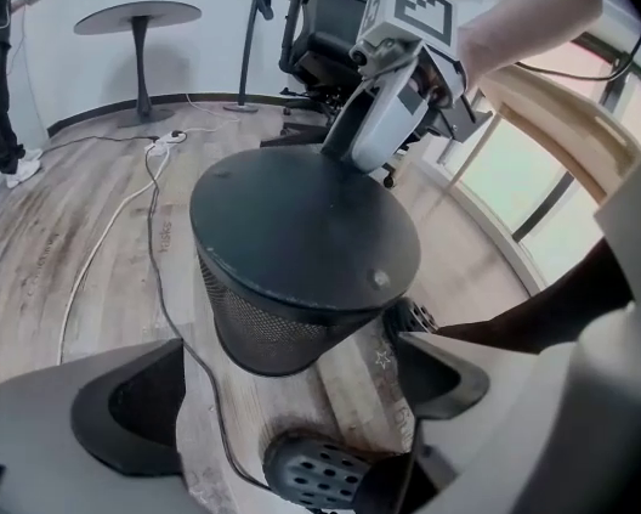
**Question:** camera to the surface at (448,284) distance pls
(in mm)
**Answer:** The surface at (448,284) lies at roughly 580 mm from the camera.

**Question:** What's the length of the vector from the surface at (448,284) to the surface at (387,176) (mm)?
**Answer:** The straight-line distance between the surface at (448,284) and the surface at (387,176) is 579 mm.

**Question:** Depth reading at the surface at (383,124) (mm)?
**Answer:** From the lens, the surface at (383,124) is about 108 mm away.

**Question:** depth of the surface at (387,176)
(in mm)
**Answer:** The camera is separated from the surface at (387,176) by 861 mm.

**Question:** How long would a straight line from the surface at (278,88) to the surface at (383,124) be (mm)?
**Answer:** The 3D distance between the surface at (278,88) and the surface at (383,124) comes to 2107 mm.

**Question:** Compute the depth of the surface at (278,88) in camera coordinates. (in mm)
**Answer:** By my estimate, the surface at (278,88) is 1392 mm from the camera.

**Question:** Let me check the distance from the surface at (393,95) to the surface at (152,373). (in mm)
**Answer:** Straight-line distance, the surface at (393,95) to the surface at (152,373): 213 mm.

